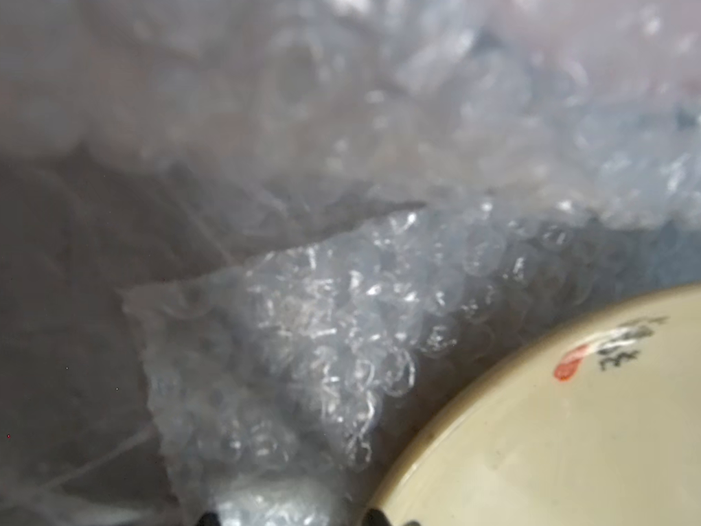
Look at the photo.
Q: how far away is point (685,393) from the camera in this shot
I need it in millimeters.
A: 121 mm.
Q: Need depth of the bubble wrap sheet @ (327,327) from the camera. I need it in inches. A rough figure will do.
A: 3 in.
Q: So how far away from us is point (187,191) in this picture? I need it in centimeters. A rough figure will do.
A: 6 cm.
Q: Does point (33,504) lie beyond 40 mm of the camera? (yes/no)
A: Yes.
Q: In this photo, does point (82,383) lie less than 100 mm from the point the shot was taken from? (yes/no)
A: Yes.
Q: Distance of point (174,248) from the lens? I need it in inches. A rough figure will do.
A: 3 in.
